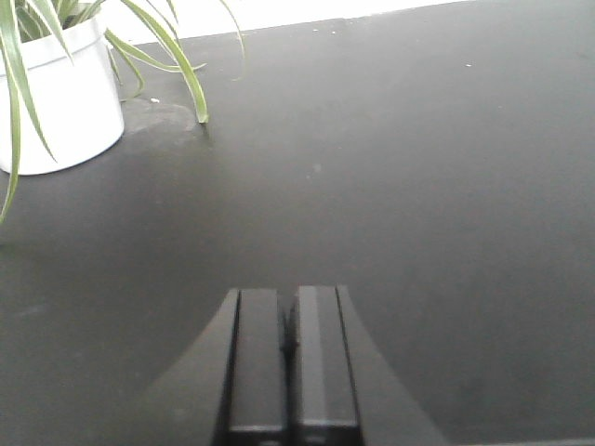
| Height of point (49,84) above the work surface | 0.09 meters |
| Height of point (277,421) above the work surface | 0.15 meters |
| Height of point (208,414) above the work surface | 0.16 meters |
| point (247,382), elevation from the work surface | 0.15 meters |
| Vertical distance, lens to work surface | 0.22 meters |
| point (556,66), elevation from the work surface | 0.00 meters |
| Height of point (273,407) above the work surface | 0.15 meters |
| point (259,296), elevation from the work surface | 0.14 meters |
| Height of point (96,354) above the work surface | 0.00 meters |
